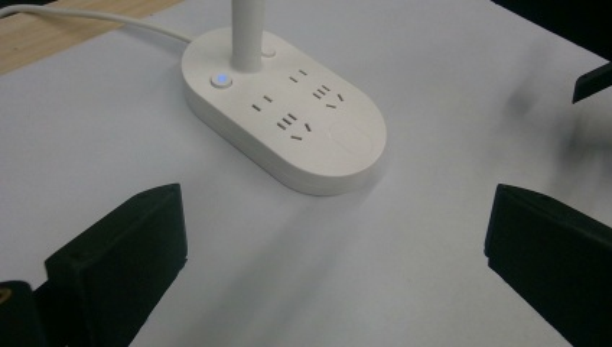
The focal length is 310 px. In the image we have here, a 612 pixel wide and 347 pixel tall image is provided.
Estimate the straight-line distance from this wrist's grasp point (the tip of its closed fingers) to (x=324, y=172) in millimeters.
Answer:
101

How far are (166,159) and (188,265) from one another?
0.266ft

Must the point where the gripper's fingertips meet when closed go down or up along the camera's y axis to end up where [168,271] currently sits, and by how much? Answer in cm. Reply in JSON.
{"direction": "down", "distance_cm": 1.8}

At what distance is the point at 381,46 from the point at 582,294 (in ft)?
1.09

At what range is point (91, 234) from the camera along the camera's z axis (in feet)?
0.20

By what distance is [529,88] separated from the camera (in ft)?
1.19

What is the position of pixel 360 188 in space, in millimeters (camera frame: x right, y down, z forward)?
(44, 12, 249)

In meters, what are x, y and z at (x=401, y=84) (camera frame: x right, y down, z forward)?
(0.101, -0.092, 0.325)

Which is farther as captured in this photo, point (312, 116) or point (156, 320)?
point (312, 116)

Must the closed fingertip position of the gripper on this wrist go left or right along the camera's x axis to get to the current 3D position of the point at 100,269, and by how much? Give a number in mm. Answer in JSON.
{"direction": "left", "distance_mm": 48}

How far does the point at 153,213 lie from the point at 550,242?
9.0 centimetres

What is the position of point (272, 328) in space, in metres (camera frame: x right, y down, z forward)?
(-0.019, 0.093, 0.187)

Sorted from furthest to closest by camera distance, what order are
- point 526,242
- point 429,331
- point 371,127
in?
point 371,127 → point 429,331 → point 526,242

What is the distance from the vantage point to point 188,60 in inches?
9.65

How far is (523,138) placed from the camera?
1.039 feet

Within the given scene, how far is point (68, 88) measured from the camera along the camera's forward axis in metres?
0.25

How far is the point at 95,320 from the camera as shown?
56mm

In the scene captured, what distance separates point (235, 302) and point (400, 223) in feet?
0.43

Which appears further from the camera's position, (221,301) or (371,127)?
(371,127)

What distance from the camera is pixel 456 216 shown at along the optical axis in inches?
9.95

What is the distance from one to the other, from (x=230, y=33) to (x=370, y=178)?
171 millimetres

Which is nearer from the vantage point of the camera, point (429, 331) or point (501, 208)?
point (501, 208)

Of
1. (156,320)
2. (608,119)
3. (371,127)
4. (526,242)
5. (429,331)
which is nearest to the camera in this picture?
(526,242)

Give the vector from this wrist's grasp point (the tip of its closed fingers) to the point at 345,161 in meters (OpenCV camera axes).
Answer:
(0.018, -0.015, 0.109)

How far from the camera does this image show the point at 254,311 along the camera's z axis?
18.9 cm

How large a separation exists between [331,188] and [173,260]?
0.16 meters

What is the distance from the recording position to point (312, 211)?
0.23m
